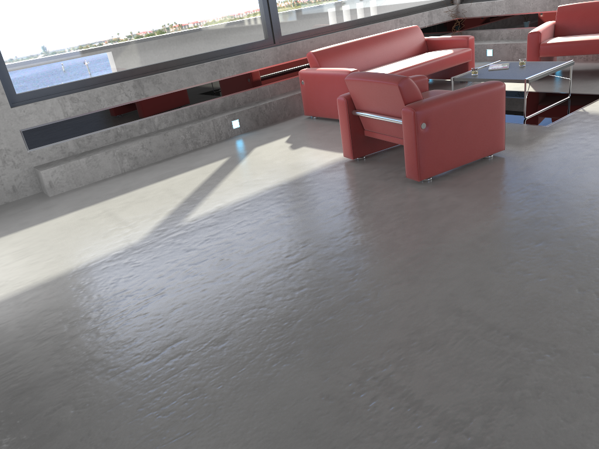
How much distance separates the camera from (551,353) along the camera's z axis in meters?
2.32

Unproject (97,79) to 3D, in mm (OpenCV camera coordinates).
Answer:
(-2395, -1723, 6149)

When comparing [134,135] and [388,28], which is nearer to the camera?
[134,135]

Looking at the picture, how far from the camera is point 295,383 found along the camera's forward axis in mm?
2399

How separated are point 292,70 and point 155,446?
6469 mm

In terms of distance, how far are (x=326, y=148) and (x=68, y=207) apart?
2.80 meters

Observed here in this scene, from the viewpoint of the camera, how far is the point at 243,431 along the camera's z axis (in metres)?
2.18

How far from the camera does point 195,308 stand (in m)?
3.13

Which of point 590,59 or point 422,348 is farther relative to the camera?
point 590,59

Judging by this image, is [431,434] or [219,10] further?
[219,10]

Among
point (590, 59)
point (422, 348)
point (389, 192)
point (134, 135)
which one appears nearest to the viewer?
point (422, 348)

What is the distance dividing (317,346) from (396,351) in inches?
15.5

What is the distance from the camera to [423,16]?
9256mm

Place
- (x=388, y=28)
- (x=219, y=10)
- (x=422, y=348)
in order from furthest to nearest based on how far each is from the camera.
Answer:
(x=388, y=28) → (x=219, y=10) → (x=422, y=348)

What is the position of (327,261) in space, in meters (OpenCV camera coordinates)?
(0.18, 0.24, 3.42)

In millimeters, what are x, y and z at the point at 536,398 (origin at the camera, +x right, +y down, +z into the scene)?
(960, 706, 2104)

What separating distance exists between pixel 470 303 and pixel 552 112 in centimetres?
393

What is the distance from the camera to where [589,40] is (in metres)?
6.68

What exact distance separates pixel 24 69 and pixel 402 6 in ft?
20.5

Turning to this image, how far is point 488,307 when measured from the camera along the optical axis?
270 cm

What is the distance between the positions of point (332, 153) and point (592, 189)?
2596mm

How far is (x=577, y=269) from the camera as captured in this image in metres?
2.90

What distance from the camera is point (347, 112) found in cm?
499
